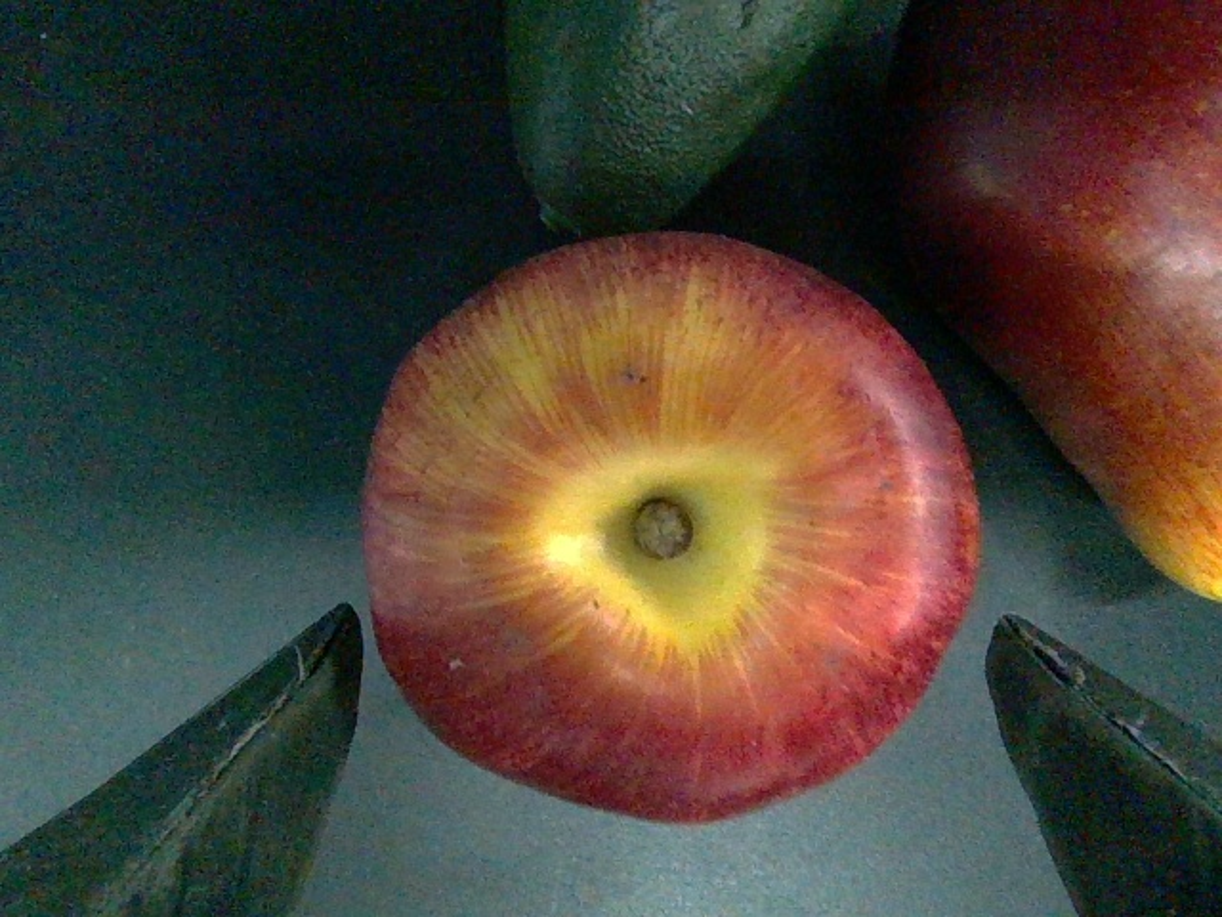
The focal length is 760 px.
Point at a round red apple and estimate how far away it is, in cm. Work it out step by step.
Position in the image: (669, 528)
Edges: (377, 428), (958, 622)
Apparent size = √((958 − 377)² + (622 − 428)²) = 613 px
Actual size ≈ 7.0 cm
Distance from the camera = focal length × actual size / apparent size = 760 × 7.0 / 613 = 8.7 cm
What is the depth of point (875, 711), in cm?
8.3
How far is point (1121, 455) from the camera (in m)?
0.12
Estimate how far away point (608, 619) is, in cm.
8.1
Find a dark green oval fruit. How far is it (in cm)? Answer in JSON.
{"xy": [650, 96], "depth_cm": 10.4}
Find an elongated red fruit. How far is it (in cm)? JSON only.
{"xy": [1089, 251], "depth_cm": 10.5}
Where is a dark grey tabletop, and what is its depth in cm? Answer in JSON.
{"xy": [193, 287], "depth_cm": 13.7}
